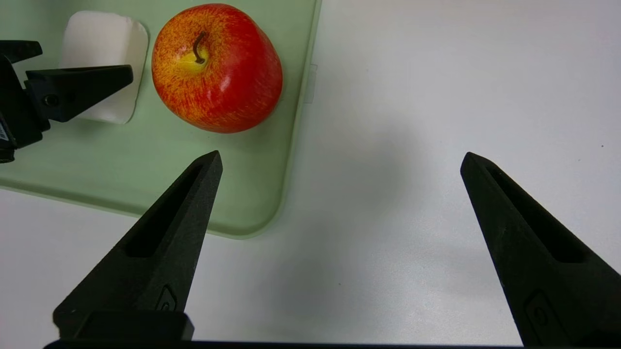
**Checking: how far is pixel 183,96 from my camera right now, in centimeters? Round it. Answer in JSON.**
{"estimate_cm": 18}

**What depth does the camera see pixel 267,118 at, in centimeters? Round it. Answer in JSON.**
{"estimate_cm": 24}

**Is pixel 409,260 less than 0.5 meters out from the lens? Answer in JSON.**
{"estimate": true}

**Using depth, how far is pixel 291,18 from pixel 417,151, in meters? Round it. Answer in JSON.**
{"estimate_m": 0.14}

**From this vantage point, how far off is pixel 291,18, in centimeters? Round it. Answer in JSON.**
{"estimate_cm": 25}

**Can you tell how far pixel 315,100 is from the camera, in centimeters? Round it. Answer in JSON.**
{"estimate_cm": 24}

